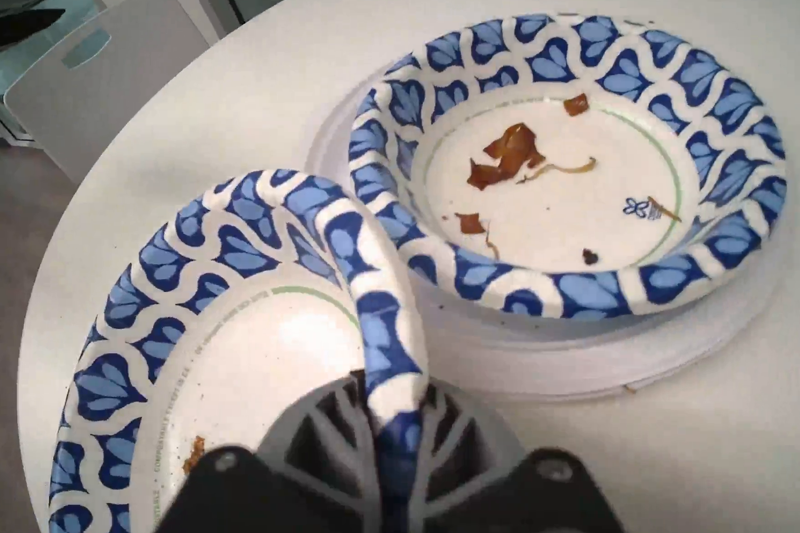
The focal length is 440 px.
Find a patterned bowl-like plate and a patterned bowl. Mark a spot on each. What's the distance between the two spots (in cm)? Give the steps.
Patterned bowl-like plate: pixel (274, 289), depth ≈ 20.7 cm
Patterned bowl: pixel (663, 189), depth ≈ 19.6 cm
Difference across the image ≈ 18.7 cm
Depth difference = 20.7 − 19.6 = 1.1 cm
Distance = √(difference across the image² + depth difference²) = √(18.7² + 1.1²) = 18.7 cm
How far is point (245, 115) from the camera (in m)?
0.41
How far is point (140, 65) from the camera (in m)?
0.92
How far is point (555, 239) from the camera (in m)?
0.20
